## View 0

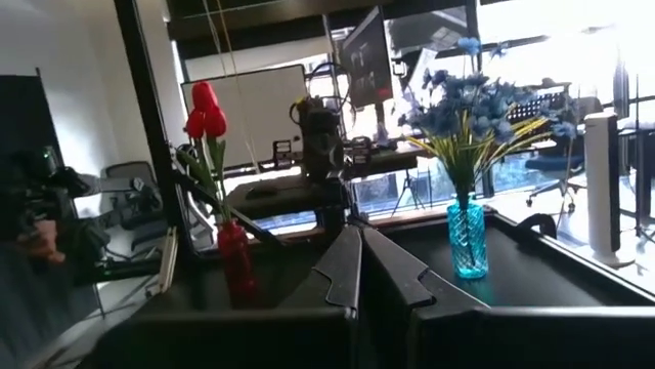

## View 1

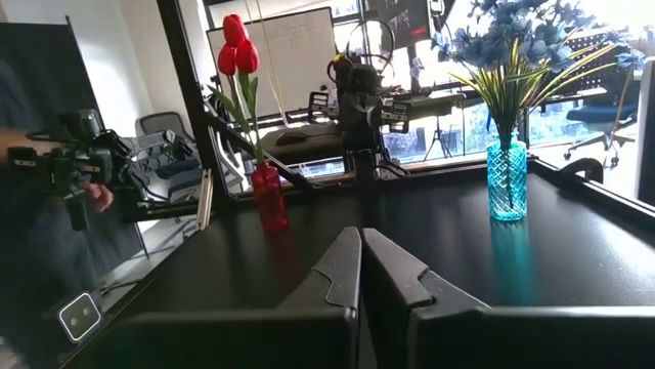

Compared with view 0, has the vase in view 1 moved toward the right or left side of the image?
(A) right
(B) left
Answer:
(B) left
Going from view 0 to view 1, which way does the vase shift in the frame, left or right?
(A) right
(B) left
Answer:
(B) left
